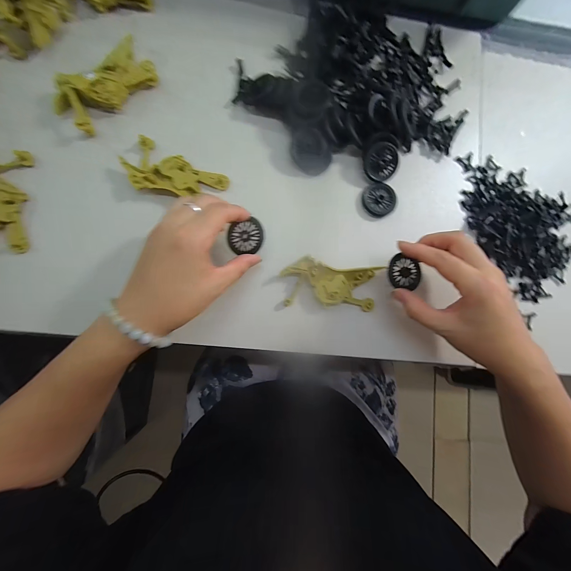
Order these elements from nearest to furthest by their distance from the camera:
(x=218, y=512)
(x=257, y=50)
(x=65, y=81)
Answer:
(x=65, y=81), (x=257, y=50), (x=218, y=512)

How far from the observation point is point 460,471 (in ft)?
3.272

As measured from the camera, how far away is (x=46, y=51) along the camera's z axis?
0.934 ft

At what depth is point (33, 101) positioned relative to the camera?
288mm

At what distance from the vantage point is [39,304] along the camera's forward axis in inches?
10.84

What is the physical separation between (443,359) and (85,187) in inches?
15.92

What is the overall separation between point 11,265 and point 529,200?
543 millimetres

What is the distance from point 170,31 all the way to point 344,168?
237mm

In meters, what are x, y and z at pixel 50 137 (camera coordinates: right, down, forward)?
(-0.235, -0.149, 0.285)

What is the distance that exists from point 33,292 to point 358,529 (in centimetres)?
46.8

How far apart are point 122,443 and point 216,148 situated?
0.921m

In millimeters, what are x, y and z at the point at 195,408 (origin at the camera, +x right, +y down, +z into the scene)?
(-141, 195, 440)

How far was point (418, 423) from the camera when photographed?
112.1 cm

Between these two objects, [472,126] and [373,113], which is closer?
[373,113]

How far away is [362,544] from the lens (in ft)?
1.128

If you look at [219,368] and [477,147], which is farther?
[219,368]

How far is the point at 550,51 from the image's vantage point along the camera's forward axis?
32.8cm

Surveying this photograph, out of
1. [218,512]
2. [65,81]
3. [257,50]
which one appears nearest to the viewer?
[65,81]

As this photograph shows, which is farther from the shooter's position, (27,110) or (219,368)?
(219,368)

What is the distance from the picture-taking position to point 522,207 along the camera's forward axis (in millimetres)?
292

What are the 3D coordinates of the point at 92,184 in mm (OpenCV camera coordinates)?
(-191, -100, 280)

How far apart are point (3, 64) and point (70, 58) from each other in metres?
0.062

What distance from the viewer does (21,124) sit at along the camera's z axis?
283 millimetres
